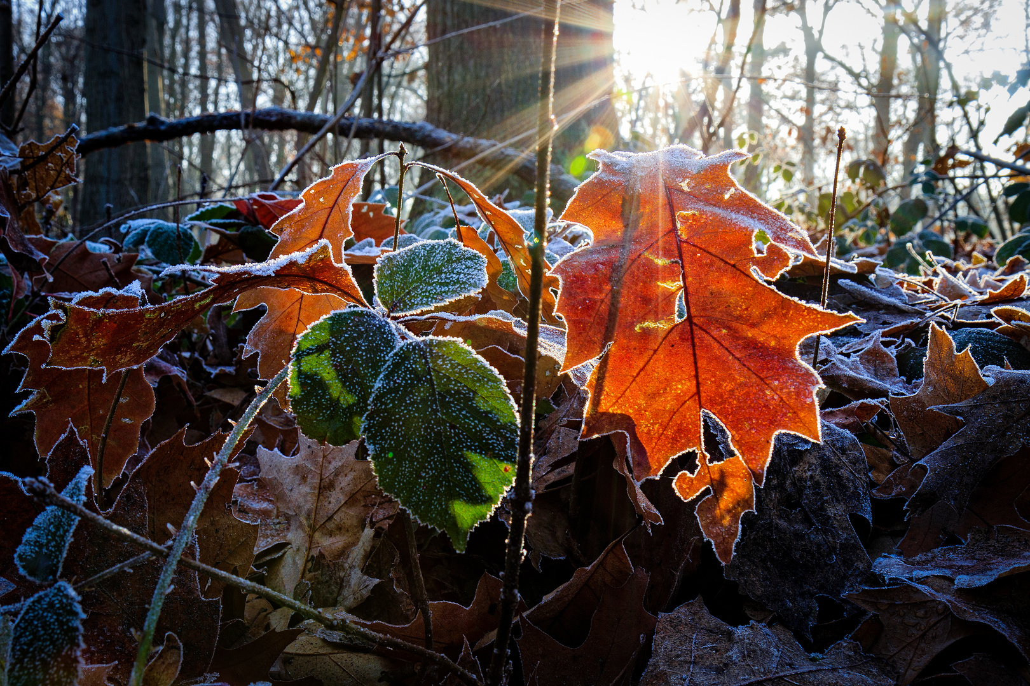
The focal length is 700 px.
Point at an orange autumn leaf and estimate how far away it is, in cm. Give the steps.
Location: (697, 345)
Endpoints: (645, 154), (728, 559)
Span in the image = √((728 − 645)² + (559 − 154)²) = 413 px
True span ≈ 15.4 cm
Distance from the camera = focal length × true span ÷ span in the image = 700 × 15.4 ÷ 413 = 26.1 cm
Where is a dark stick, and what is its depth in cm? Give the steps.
Location: (828, 242)
Endpoints: (814, 367), (842, 126)
Span in the image = √((842 − 814)² + (367 − 126)²) = 243 px
True span ≈ 10.8 cm
Distance from the camera = focal length × true span ÷ span in the image = 700 × 10.8 ÷ 243 = 31.1 cm
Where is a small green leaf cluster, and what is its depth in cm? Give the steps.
Location: (413, 390)
Endpoints: (376, 263), (463, 547)
Span in the image = √((463 − 376)² + (547 − 263)²) = 297 px
True span ≈ 9.2 cm
Distance from the camera = focal length × true span ÷ span in the image = 700 × 9.2 ÷ 297 = 21.7 cm
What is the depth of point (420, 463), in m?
0.206
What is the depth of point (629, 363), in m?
0.261
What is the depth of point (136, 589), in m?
0.260
